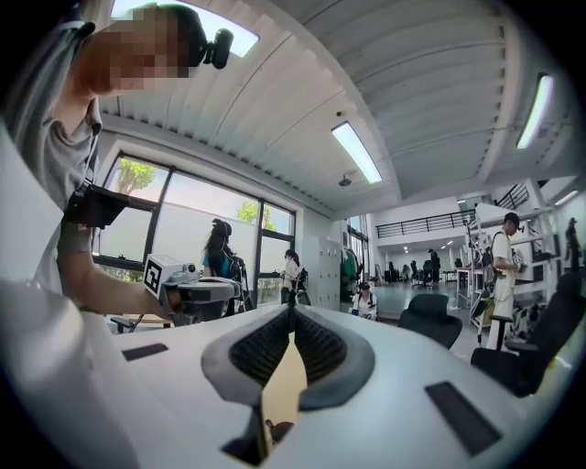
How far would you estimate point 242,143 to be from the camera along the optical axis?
5.634 feet

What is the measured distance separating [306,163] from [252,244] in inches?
67.27

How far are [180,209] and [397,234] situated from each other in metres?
5.866

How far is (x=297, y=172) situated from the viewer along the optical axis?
2.358 m

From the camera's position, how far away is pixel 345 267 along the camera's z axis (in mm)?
3587

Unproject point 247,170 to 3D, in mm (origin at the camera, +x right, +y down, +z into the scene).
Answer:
(-730, -1105, 2134)

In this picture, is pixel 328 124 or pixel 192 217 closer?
pixel 328 124

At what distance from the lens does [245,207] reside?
2.509 meters

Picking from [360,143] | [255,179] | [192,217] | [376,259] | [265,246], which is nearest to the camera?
[360,143]

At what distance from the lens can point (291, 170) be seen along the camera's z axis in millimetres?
2324

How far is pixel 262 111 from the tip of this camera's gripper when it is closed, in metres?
1.904

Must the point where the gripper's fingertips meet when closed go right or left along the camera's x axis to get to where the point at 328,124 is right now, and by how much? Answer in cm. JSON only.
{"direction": "right", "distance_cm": 45.3}

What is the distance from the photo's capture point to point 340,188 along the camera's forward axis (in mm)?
2749

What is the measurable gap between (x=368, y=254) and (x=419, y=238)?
184.9cm

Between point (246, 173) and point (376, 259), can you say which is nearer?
point (246, 173)

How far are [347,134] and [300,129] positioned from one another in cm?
64.6

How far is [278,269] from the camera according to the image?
2.851 m

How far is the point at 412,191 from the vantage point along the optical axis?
2.339 m

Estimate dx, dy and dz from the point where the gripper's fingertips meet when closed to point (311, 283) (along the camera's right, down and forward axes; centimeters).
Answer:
(40.5, 85.9, 251.1)

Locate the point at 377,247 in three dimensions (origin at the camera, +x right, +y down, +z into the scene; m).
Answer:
(3.147, 0.397, 4.577)

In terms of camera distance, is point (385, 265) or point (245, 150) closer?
point (245, 150)

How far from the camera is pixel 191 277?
0.236m

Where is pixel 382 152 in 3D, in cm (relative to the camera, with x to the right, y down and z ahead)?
(120.1, -111.7, 147.5)

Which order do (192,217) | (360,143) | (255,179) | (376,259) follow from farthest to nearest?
1. (376,259)
2. (255,179)
3. (192,217)
4. (360,143)

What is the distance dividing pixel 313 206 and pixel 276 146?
68.11 inches

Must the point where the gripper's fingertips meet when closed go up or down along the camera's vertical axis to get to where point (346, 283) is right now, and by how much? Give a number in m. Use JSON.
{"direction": "down", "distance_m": 1.260}

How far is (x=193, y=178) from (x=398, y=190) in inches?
144.26
